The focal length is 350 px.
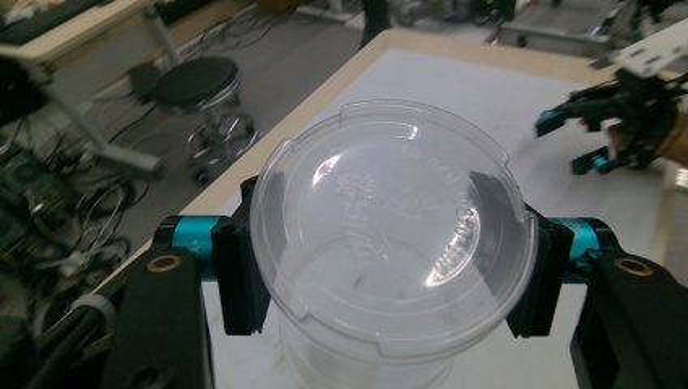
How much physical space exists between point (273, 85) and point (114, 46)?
72.5 centimetres

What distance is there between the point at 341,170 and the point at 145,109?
2.200 m

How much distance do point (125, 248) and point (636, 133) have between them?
58.85 inches

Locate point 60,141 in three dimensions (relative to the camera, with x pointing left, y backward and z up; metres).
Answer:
(1.460, -1.798, 0.272)

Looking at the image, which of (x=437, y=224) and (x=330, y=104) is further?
(x=330, y=104)

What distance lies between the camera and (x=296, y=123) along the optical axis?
64.0 cm

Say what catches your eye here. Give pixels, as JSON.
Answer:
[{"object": "clear cup", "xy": [393, 235]}]

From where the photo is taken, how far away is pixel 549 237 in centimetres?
8.1

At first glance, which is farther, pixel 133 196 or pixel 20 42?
pixel 133 196

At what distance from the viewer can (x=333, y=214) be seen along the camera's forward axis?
9.0 centimetres

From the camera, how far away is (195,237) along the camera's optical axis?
0.085m

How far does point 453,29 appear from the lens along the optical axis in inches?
68.32

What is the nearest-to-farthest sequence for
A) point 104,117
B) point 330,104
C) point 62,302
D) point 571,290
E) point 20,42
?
point 571,290
point 330,104
point 20,42
point 62,302
point 104,117

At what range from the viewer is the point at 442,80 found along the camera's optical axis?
647mm

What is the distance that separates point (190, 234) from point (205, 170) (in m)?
1.482

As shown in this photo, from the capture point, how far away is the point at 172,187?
1.496 meters

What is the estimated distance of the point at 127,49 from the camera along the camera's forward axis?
1.617m

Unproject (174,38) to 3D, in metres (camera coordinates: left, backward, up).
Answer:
(1.116, -2.297, 1.029)
